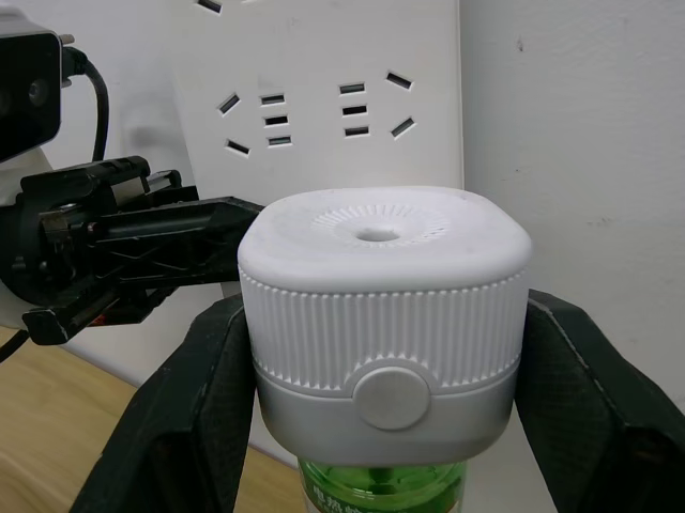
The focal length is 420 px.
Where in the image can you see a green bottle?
[381,493]

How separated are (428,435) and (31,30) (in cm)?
15.4

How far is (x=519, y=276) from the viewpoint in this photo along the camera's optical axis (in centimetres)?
7.2

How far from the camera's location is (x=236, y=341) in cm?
7.9

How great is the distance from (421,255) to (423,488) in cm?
5.1

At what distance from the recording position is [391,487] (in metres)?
0.084

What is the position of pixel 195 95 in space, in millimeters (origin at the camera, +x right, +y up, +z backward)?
(-48, 53, -138)

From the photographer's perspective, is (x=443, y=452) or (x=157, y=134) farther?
(x=157, y=134)

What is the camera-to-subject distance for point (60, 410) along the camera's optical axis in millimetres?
364

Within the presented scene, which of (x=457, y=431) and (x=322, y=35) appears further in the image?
(x=322, y=35)

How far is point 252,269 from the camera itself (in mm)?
74

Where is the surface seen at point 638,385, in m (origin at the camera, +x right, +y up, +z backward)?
(0.045, -0.020, -0.062)

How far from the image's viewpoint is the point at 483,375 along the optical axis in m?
0.074

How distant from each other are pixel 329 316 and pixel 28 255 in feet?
0.354

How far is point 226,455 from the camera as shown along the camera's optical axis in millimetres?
69

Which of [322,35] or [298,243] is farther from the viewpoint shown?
[322,35]

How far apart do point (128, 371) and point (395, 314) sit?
38.7 centimetres

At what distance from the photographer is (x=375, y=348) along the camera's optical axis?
69 mm
